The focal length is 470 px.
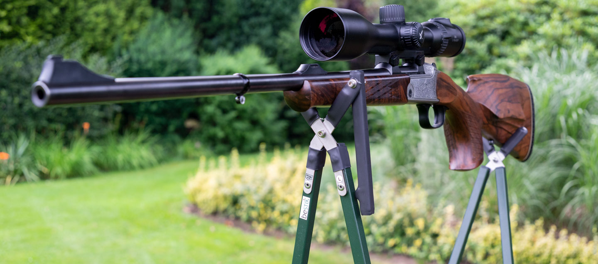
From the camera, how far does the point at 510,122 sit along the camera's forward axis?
2408mm

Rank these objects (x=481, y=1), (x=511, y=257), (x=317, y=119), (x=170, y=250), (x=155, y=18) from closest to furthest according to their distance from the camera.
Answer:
(x=317, y=119), (x=511, y=257), (x=170, y=250), (x=481, y=1), (x=155, y=18)

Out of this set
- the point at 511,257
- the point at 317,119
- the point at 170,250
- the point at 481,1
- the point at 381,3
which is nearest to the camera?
the point at 317,119

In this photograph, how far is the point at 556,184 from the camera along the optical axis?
4.75 metres

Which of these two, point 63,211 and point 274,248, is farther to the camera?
point 63,211

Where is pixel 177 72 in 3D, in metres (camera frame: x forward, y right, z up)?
(10.21, -2.64, 1.30)

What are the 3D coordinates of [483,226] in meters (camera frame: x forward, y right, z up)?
(4.38, 1.71, -0.88)

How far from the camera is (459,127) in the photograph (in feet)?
7.46

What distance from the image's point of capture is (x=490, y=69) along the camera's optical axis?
725 cm

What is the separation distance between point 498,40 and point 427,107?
21.6 ft

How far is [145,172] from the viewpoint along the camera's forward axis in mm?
8555

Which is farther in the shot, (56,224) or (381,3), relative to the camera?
(381,3)

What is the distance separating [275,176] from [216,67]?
5.25 meters

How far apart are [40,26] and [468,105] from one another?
900 centimetres

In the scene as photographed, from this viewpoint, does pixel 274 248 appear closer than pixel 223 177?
Yes

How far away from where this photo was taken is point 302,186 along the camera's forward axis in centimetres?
557

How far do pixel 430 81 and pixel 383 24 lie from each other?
1.10ft

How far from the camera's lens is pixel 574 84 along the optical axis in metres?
4.92

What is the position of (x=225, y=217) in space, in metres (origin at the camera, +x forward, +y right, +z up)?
(5.94, -0.93, -1.08)

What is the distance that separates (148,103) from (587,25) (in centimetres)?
809

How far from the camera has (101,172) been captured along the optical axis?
841 cm

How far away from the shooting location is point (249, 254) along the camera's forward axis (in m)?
4.70

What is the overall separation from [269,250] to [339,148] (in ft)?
11.1
